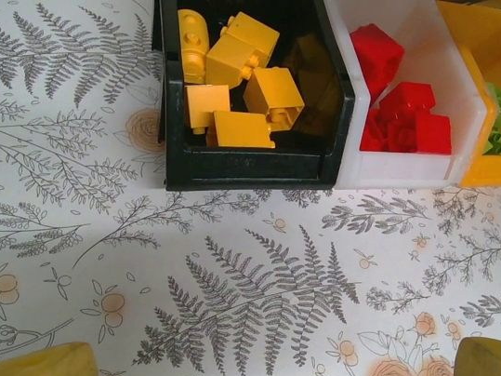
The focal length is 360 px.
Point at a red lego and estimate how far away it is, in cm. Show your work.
Pixel: (379, 53)
Opposite edges: (371, 24), (389, 83)
Size in the image = sqrt((389 - 371)^2 + (83 - 24)^2) = 62 px
True size ≈ 5.5 cm
Distance from the camera = focal length * true size / size in the image = 360 * 5.5 / 62 = 31.9 cm
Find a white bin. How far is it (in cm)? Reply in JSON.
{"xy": [415, 22], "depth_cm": 32.7}
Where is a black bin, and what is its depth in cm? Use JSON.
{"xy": [305, 158], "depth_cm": 24.5}
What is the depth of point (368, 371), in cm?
24.8
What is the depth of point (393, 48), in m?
0.319
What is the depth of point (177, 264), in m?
0.236
